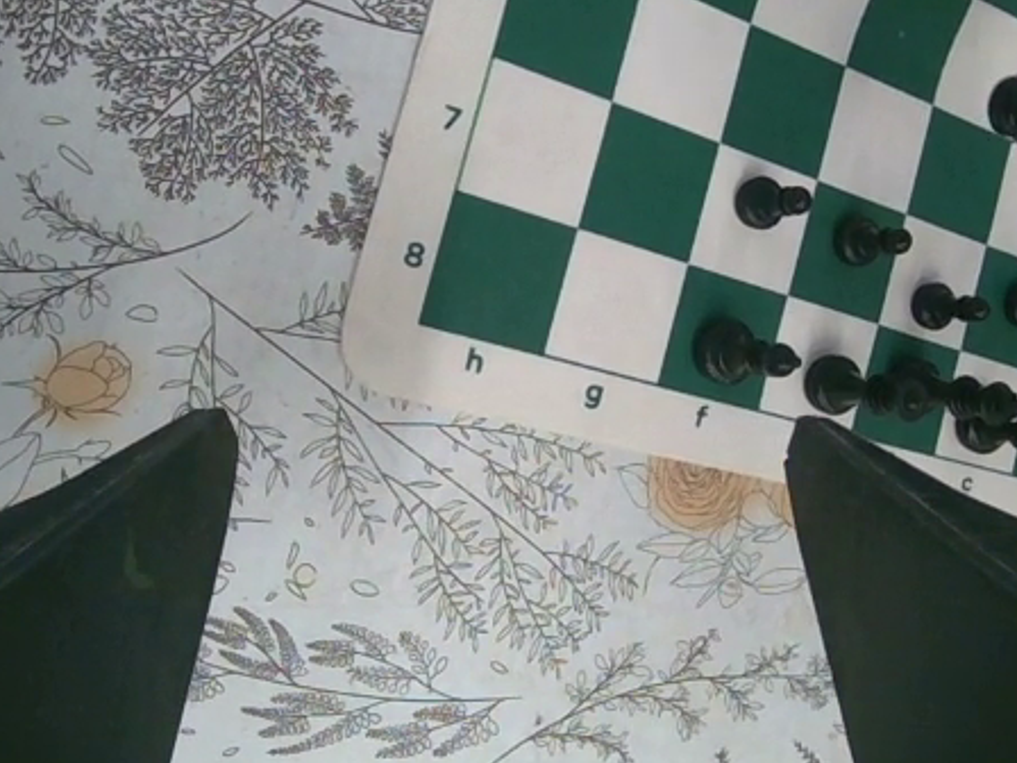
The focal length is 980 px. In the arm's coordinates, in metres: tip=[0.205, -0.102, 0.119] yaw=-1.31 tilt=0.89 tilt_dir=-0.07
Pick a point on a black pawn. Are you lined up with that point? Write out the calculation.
Black pawn: at (768, 203)
Going straight down, the gripper lands at: (359, 367)
Offset right in the picture ≈ 0.120 m
Offset up in the picture ≈ 0.046 m
Picture right, in the arm's axes = (cos(yaw), sin(yaw)) = (cos(-1.31), sin(-1.31)) = (0.258, -0.966)
Picture up, in the arm's axes = (-sin(yaw), cos(yaw)) = (0.966, 0.258)
Move = offset right × picture right + offset up × picture up = 0.120 × (0.258, -0.966) + 0.046 × (0.966, 0.258) = (0.075, -0.104) m
Target = tip + move = (0.205, -0.102) + (0.075, -0.104) = (0.280, -0.206) m
Distance to move = √(0.075² + (-0.104)²) = 0.128 m
Lined up (within 0.02 m)? 0.128 ≥ 0.02, so no
